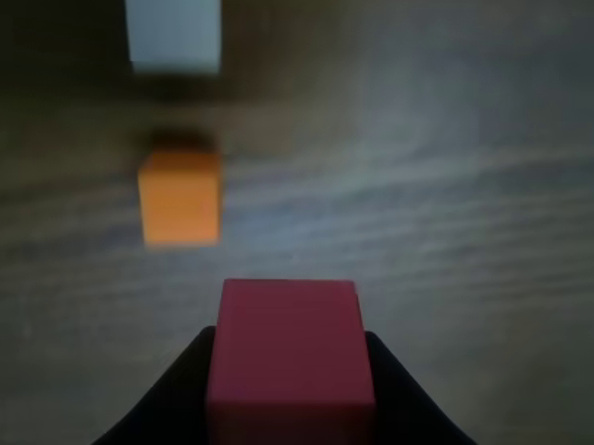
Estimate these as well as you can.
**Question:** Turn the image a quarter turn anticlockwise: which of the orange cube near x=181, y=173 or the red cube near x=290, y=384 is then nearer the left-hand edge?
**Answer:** the orange cube

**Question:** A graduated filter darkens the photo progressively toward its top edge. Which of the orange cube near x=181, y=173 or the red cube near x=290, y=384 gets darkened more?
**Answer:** the orange cube

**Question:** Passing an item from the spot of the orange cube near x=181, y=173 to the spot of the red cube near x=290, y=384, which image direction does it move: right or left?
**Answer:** right

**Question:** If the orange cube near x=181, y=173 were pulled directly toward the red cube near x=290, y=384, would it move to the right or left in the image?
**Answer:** right

